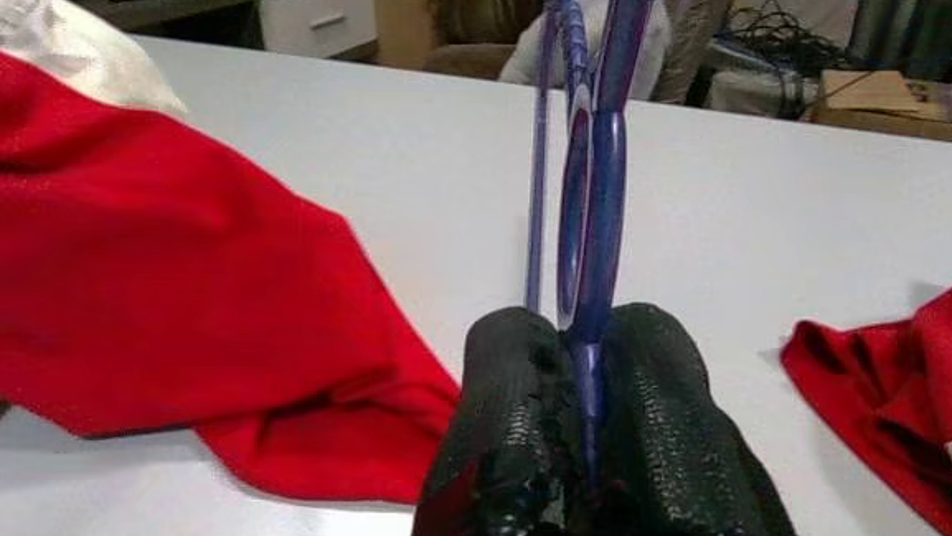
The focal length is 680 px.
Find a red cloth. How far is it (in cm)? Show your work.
Location: (177, 294)
Edge pixels: (152, 427), (252, 165)
Span in the image = √((252 − 152)² + (427 − 165)²) = 280 px
Actual span ≈ 10.5 cm
Distance from the camera = focal length × actual span / span in the image = 680 × 10.5 / 280 = 25.5 cm
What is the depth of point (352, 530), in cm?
22.1
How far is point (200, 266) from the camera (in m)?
0.251
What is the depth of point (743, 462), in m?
0.069
